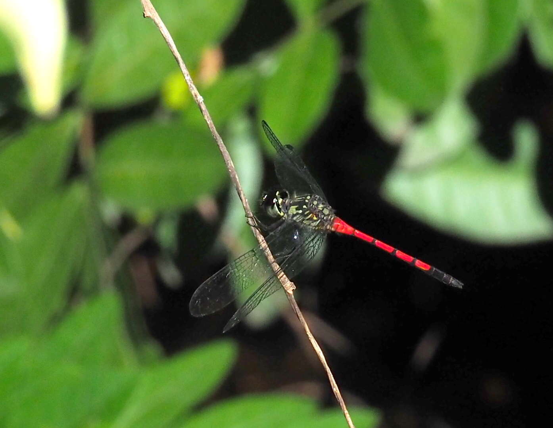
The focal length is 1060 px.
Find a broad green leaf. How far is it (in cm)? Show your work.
Location: (158, 165)
Opposite edges: (96, 169), (223, 162)
Size in the image = sqrt((223 - 96)^2 + (169 - 162)^2) = 127 px
True size: about 2.6 cm
Distance = focal length * true size / size in the image = 1060 * 2.6 / 127 = 21.7 cm
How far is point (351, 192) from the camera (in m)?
0.27
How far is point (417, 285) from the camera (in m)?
0.30
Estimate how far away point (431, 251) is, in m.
0.28
